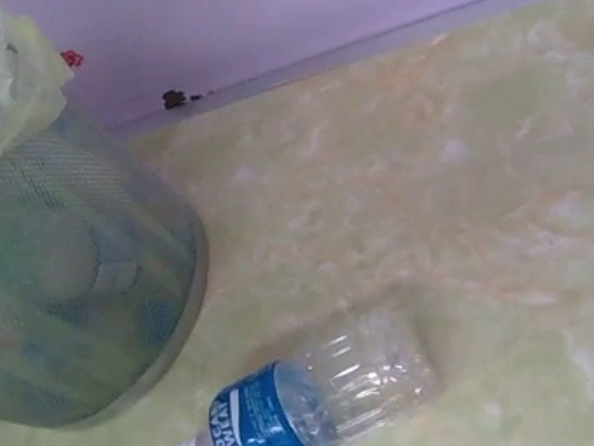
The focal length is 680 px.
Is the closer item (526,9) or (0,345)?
(0,345)

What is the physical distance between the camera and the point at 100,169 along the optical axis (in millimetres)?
456

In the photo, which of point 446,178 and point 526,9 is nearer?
point 446,178

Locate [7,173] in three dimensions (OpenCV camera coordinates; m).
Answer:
(-0.156, -0.027, 0.380)

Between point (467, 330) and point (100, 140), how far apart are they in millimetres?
274

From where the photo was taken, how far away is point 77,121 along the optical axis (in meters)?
0.45

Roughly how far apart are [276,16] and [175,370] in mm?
304

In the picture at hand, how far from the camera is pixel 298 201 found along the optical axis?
0.52 metres

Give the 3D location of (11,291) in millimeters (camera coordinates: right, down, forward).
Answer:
(-161, 39, 398)

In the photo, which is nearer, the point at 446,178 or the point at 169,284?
the point at 446,178

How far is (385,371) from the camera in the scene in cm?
39.7

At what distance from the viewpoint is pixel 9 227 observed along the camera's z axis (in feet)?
1.26

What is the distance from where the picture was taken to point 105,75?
0.67 meters

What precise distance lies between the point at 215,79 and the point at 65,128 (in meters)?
0.25

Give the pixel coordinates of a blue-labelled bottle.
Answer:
(297, 418)

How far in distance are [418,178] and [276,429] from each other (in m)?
0.20

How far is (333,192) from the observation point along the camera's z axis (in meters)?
0.51

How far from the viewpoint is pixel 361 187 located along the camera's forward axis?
19.47 inches
